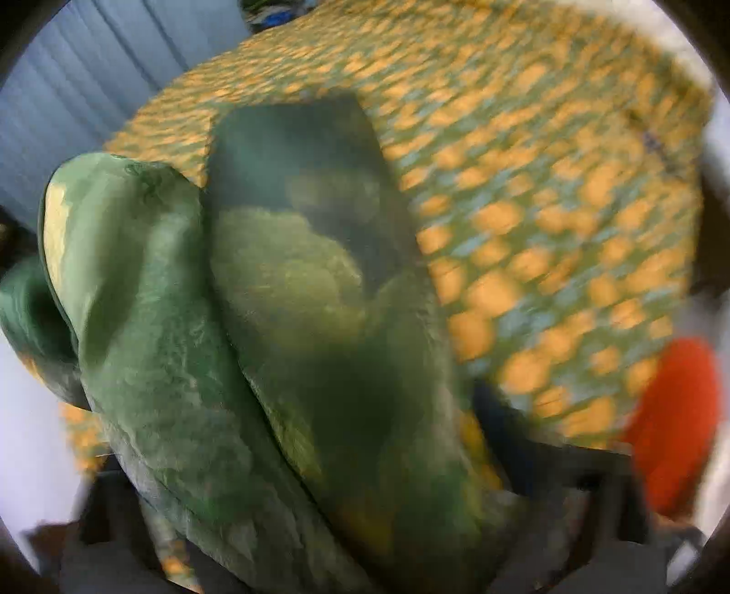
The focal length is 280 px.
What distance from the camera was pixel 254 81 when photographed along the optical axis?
539mm

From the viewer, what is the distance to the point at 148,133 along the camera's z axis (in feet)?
1.915

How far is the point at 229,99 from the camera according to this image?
0.517 m

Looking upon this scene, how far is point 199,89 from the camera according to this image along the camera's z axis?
634mm

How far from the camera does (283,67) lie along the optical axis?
54.6 cm

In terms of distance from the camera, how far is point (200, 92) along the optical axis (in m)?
0.609

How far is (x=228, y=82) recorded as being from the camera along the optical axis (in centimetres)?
58.7

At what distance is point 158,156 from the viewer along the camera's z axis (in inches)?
19.14
